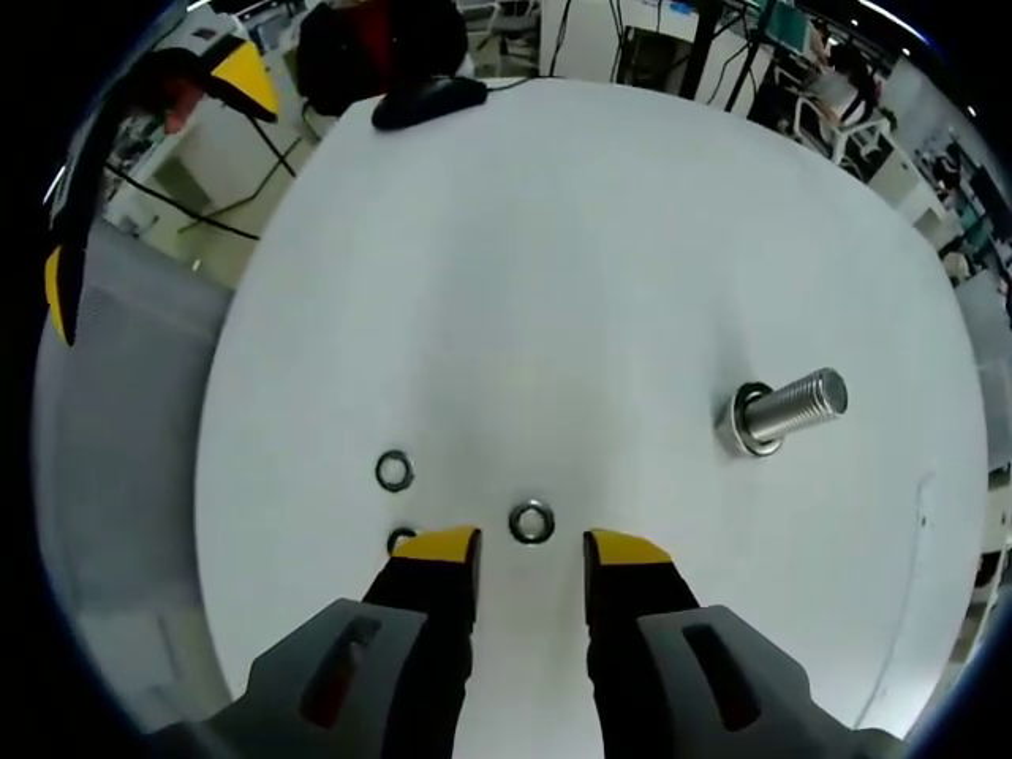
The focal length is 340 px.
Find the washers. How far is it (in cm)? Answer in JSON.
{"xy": [533, 524], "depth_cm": 13.3}
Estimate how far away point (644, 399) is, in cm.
14.8
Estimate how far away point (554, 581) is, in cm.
12.6
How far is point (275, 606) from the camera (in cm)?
11.7
